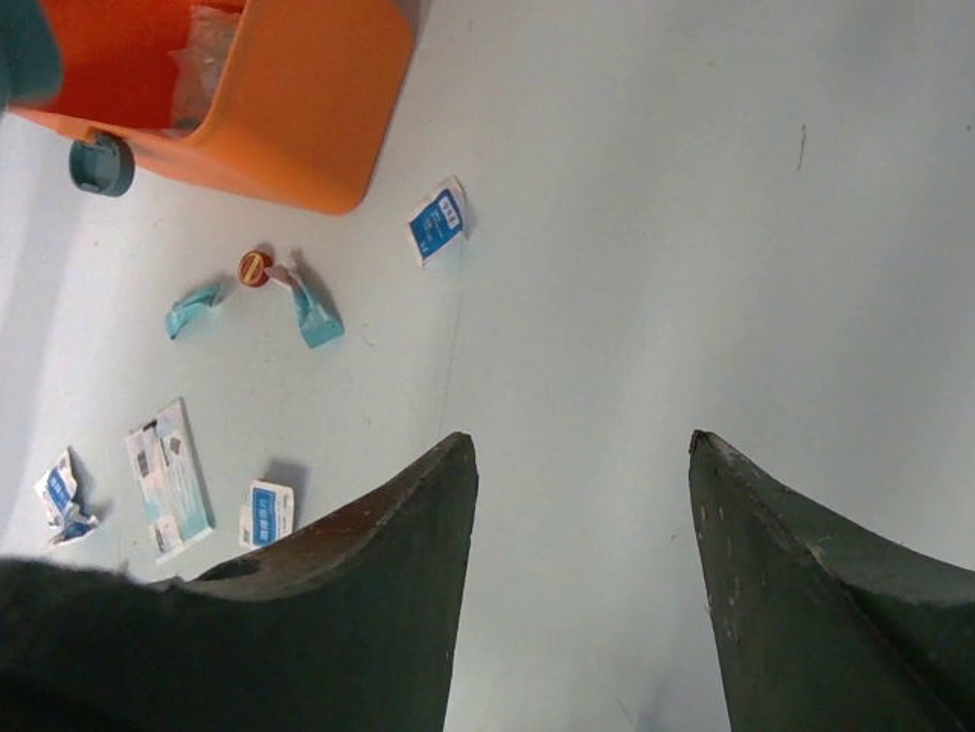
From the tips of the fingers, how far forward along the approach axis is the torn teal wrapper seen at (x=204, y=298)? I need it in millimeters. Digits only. 257
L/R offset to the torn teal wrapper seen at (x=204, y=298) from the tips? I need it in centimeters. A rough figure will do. left 28
